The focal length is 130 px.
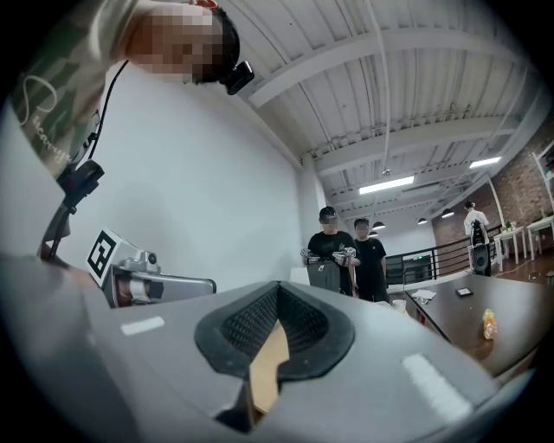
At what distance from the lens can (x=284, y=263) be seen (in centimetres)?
127.6

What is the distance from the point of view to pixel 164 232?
1.664ft

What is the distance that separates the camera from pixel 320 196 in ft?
6.943

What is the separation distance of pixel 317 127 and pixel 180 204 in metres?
2.093

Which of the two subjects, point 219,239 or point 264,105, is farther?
point 264,105

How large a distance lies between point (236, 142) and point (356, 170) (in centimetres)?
282.5

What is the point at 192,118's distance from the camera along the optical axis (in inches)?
27.33

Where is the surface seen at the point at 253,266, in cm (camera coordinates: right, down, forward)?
(-19.3, 35.8, 93.4)

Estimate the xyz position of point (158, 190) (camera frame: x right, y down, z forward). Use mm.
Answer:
(-597, -141, 508)

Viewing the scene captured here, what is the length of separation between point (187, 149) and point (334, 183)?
3.476m

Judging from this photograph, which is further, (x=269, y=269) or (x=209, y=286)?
(x=269, y=269)

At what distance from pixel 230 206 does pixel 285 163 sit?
126.1cm

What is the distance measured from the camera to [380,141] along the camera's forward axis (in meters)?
1.694

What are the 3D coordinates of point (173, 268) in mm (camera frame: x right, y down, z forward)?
(-503, 237, 502)

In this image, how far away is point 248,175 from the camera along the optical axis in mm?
1095

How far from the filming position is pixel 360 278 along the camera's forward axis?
145.2cm

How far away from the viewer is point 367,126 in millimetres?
1618

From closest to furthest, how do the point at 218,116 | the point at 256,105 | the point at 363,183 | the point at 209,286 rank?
the point at 209,286
the point at 218,116
the point at 256,105
the point at 363,183

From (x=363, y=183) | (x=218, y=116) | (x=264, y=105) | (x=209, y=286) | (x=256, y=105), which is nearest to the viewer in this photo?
(x=209, y=286)

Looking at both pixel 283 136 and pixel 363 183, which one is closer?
pixel 283 136

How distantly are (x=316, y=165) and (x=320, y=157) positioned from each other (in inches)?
7.20

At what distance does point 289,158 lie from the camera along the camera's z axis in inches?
73.58

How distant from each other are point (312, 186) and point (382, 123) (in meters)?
1.616
